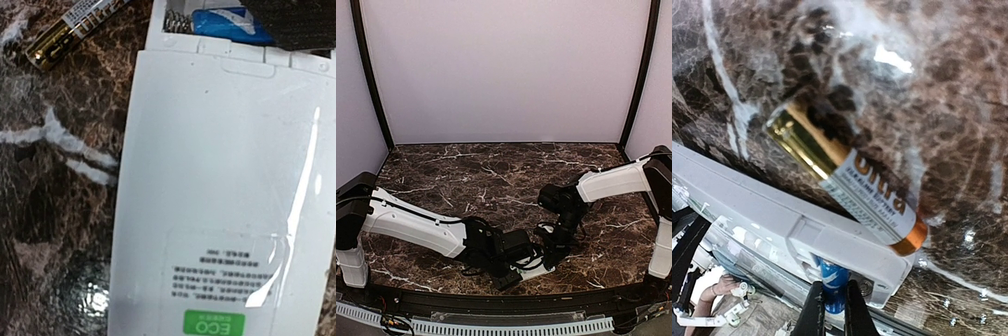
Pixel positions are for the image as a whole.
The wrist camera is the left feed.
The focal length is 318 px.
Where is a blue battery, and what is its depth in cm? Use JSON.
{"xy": [222, 21], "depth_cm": 7.0}
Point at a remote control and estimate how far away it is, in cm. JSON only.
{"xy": [228, 230], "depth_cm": 7.3}
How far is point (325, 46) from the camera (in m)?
0.065
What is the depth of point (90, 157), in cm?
9.0
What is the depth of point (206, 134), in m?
0.071
